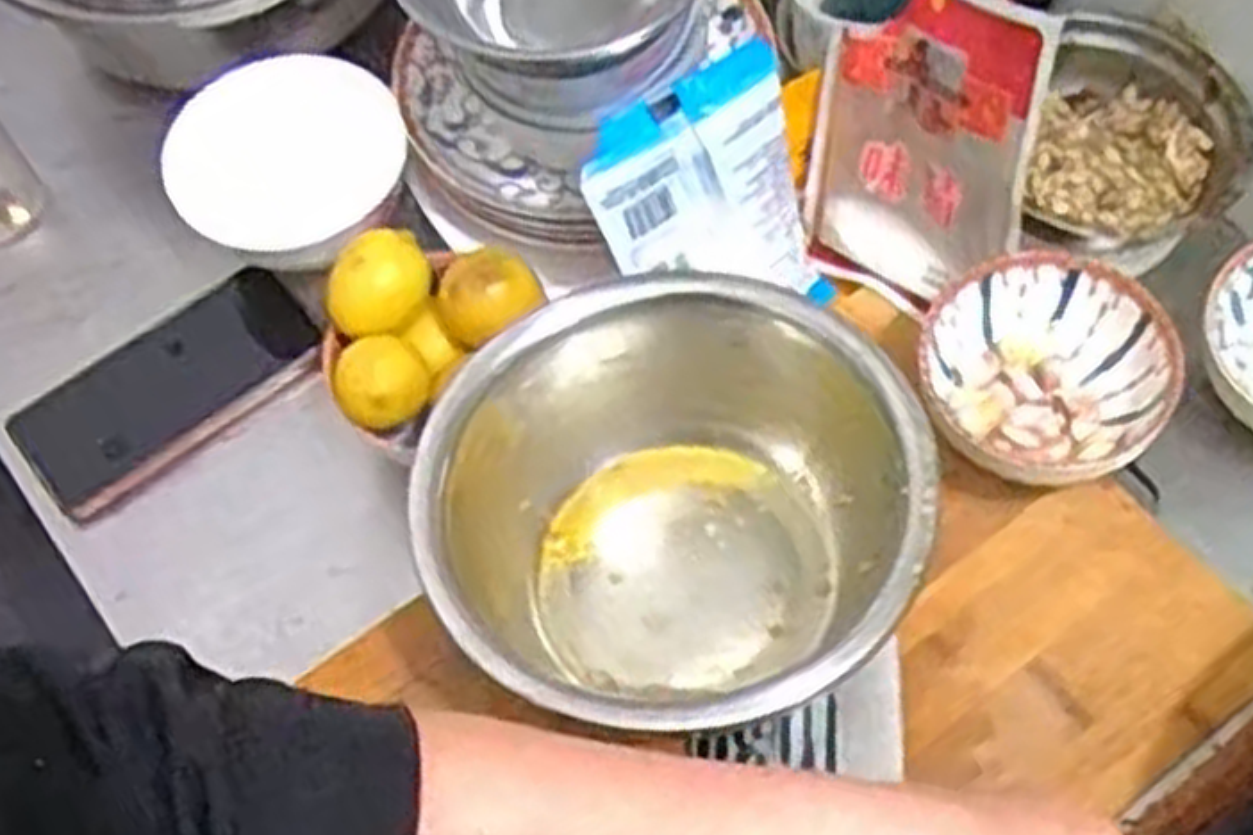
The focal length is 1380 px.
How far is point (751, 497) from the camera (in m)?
0.561
